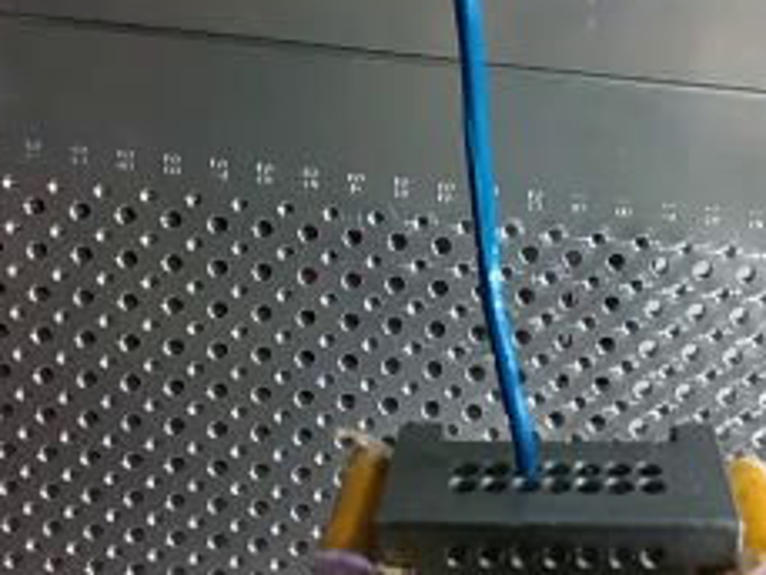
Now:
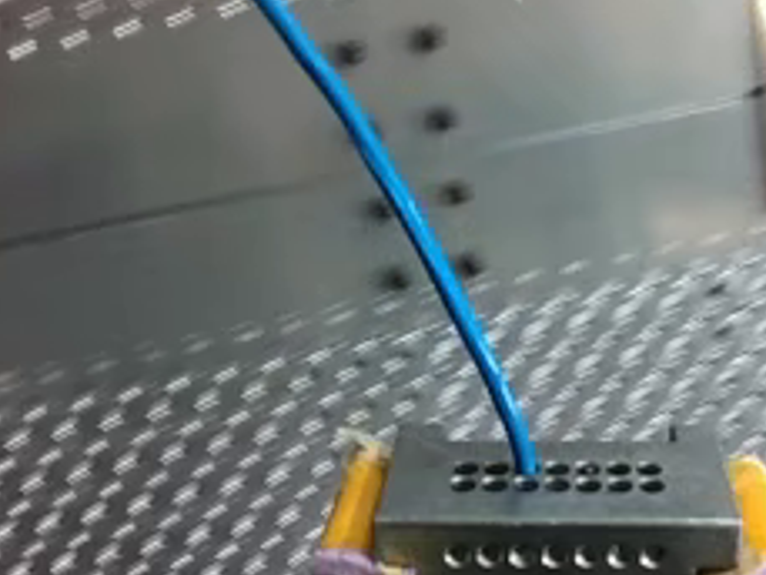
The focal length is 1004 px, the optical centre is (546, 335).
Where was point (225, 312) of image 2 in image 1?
[750, 196]
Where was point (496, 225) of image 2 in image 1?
out of view
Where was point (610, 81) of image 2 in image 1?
out of view
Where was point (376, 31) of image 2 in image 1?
out of view
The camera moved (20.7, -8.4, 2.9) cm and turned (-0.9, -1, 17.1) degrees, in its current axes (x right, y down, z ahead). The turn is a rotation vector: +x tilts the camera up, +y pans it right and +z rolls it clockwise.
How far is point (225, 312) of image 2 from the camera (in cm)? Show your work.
Same point in image 1: (750, 196)
Lens distortion: small
Corrected for the turn = (750, 196) rotated by (0.9, 1, -17.1) degrees = (716, 123)
Shift in x = 716 - 225 = 491 px
Pixels from centre = 716 - 546 = 170 px
Depth = (focal length × move right - pixels from centre × move ahead) / shift = (1004 × 20.7 - 170 × 2.9) / 491 = (20782.8 - 493) / 491 = 20289.8 / 491 = 41.3 cm
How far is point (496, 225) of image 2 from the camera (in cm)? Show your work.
Same point in image 1: out of view, so can't triangulate
Estimated depth ≈ 41.5 cm
